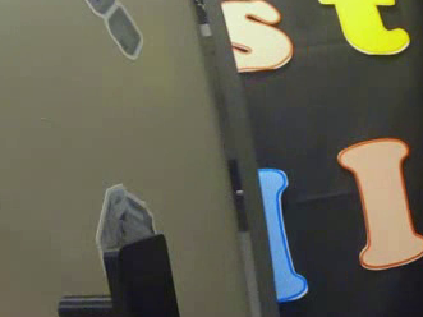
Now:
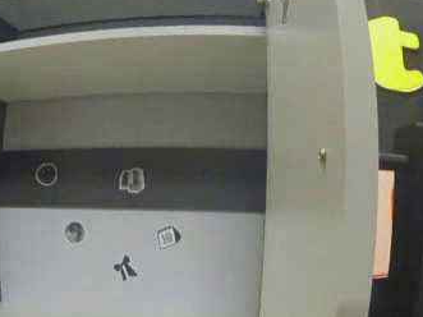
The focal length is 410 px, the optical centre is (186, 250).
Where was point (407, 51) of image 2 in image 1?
[383, 10]
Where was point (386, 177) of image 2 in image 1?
[388, 148]
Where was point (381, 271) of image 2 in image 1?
[409, 252]
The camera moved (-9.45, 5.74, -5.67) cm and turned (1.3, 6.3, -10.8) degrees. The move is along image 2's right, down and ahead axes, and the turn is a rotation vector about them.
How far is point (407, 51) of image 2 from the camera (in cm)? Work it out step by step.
Same point in image 1: (383, 10)
Lens distortion: too large to triangulate
Depth by eye: about 89.3 cm
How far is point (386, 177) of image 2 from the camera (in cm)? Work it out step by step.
Same point in image 1: (388, 148)
Lens distortion: too large to triangulate
Depth by eye: about 91.7 cm
